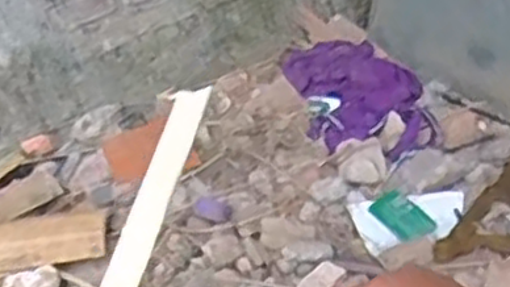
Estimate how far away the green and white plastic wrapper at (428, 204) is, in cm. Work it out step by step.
Opposite edges: (352, 222), (463, 208)
True span: about 15.7 cm
Span in pixels = sqrt((463 - 352)^2 + (222 - 208)^2) = 112 px
Focal length: about 850 px
Distance = focal length * true span / span in pixels = 850 * 15.7 / 112 = 119.2 cm
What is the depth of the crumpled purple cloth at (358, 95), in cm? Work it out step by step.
Opposite edges: (281, 60), (433, 144)
True span: about 29.5 cm
Span in pixels = sqrt((433 - 281)^2 + (144 - 60)^2) = 174 px
Distance = focal length * true span / span in pixels = 850 * 29.5 / 174 = 144.1 cm
